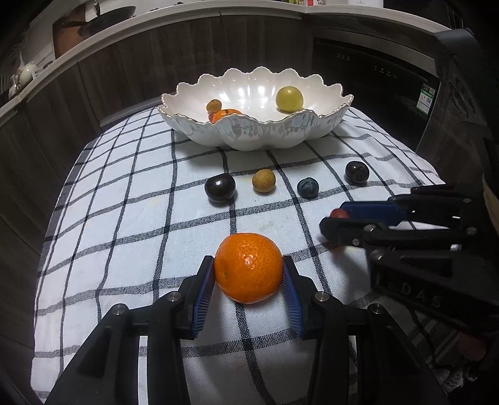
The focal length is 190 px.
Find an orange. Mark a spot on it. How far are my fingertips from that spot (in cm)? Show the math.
Where the fingertips would meet: at (246, 262), depth ≈ 13.1 cm
Orange: at (248, 260), depth ≈ 10.0 cm
Ahead = object depth - fingertip depth = 10.0 - 13.1 = -3.1 cm
Right of the fingertips ≈ 0.1 cm
Down from the fingertips ≈ -0.9 cm
Straight-line distance = √(ahead² + right² + down²) = √((-3.1)² + 0.1² + (-0.9)²) = 3.2 cm
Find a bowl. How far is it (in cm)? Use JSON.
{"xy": [262, 127], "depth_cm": 16.4}
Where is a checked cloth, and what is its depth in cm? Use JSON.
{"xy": [134, 225], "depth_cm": 16.8}
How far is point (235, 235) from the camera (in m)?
0.12
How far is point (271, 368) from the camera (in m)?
0.09
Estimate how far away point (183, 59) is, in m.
0.54
